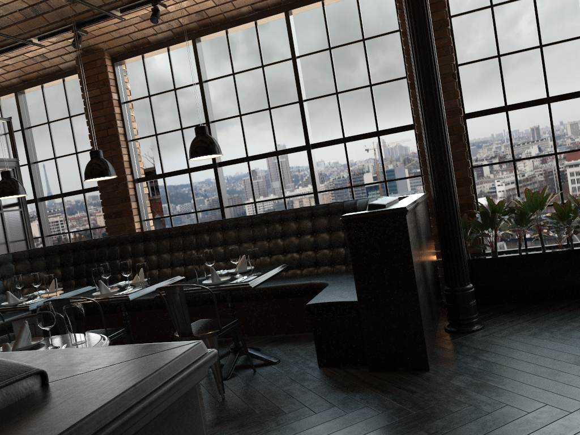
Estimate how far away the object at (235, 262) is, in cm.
420.8
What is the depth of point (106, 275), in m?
4.664
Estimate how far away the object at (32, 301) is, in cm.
472.1
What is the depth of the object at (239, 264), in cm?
447.7
